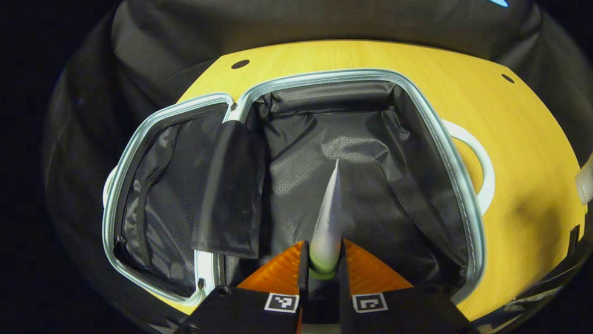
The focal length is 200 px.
Question: Camera distance of the open suitcase @ 460,183? Report lengths in mm. Just the number.
Answer: 113

Question: What's the range from the camera to the surface at 300,223? Report lengths in mm. Just the number.
Answer: 195

Question: Which is the more distant of the surface at 472,117 and the surface at 288,271?
Answer: surface at 472,117

Question: What depth does the camera see the surface at 312,151 at? Report lengths in mm. Just the number.
Answer: 234

Question: So how far away from us is the surface at 486,110 in this picture? Report lengths in mm. Just the number.
Answer: 222

Question: Depth reading at the surface at 228,159? Report lengths in mm. Just the number.
Answer: 184

Question: Depth of the surface at 208,82 from the viewer? Report lengths in mm. Just the number.
Answer: 443

Question: Estimate the real-world distance between the open suitcase @ 460,183 and the surface at 472,117. Report lengths in mm. Just the number.
Answer: 235

